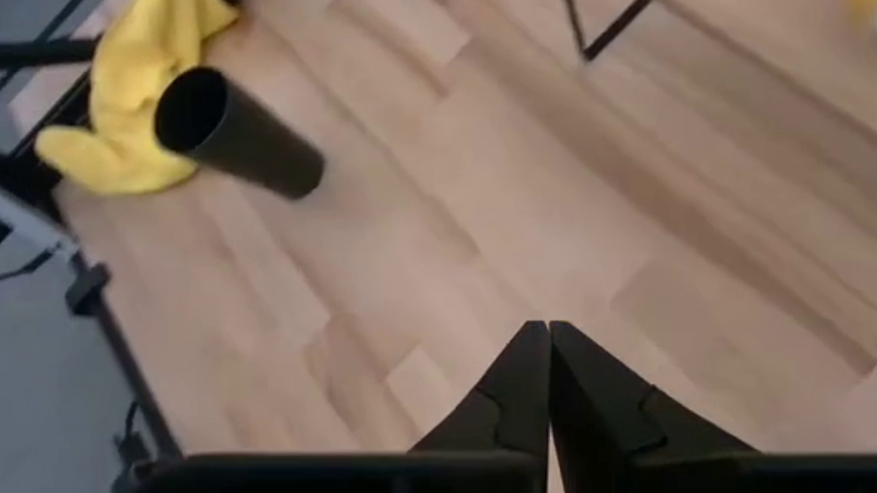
the black cup at pixel (223, 147) width estimate: 6.0 cm.
the black cup at pixel (223, 147) z-depth: 40.3 cm.
